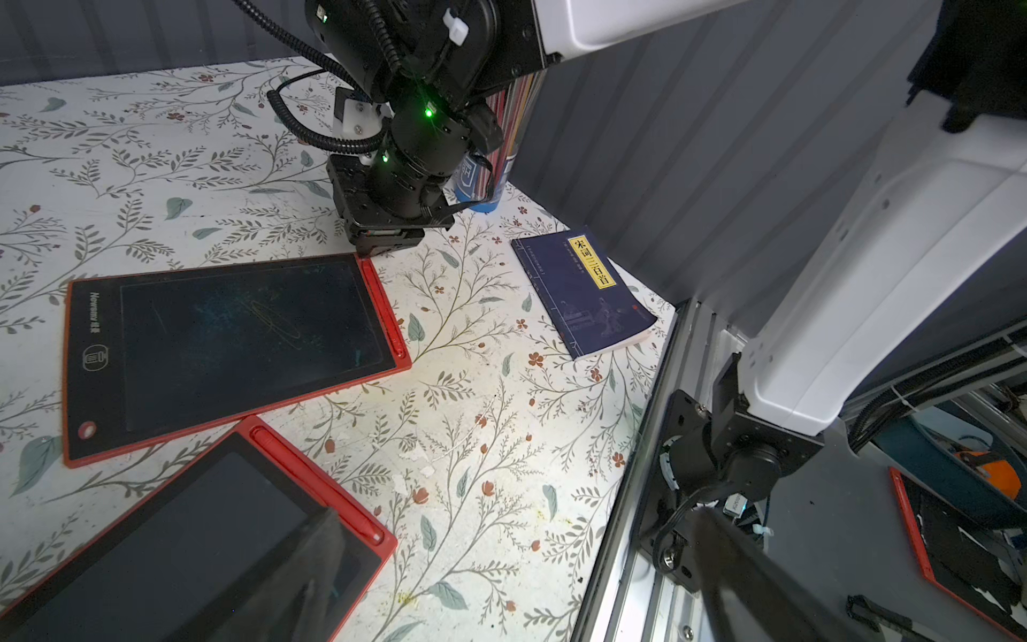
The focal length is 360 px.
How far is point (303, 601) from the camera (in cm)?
8.1
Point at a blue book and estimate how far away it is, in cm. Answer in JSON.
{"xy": [600, 319], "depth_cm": 46.2}
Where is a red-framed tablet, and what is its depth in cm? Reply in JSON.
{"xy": [194, 349], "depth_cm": 28.3}
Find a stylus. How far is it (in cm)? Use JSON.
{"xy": [283, 456], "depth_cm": 26.3}
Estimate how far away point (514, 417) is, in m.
0.36
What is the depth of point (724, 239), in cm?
53.3
